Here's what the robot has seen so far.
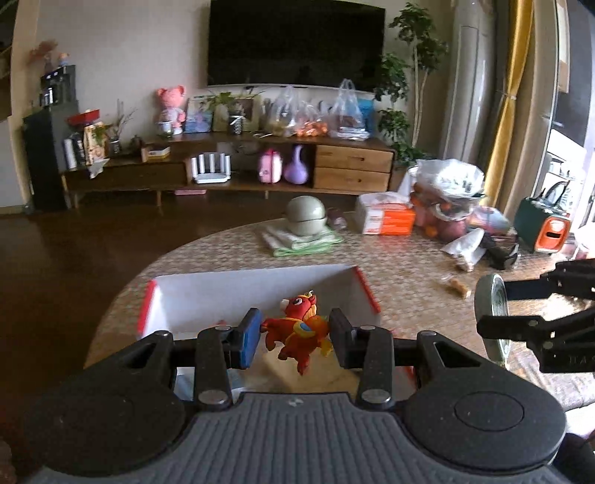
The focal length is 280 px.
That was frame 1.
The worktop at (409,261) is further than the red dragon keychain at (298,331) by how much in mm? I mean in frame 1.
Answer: About 455 mm.
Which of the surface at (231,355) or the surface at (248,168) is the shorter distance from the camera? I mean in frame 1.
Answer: The surface at (231,355).
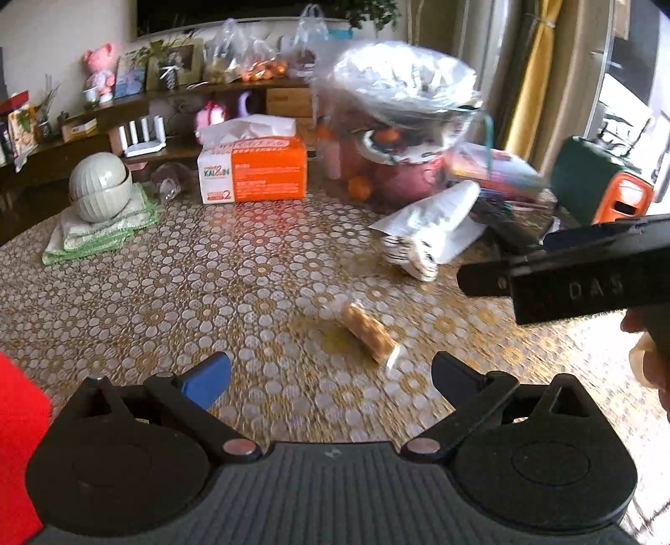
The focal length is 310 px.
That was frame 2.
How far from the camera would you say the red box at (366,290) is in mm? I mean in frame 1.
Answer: About 341 mm.
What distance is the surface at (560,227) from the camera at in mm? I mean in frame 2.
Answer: About 423 mm.
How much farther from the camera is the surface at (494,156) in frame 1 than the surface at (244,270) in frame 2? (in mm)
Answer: 1127 mm.
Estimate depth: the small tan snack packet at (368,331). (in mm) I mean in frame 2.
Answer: About 229 mm.
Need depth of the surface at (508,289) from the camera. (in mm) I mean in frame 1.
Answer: About 192 mm.
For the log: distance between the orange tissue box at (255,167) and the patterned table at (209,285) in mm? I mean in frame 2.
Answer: About 157 mm.
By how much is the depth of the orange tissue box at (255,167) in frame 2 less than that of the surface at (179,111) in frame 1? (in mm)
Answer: 1401 mm.
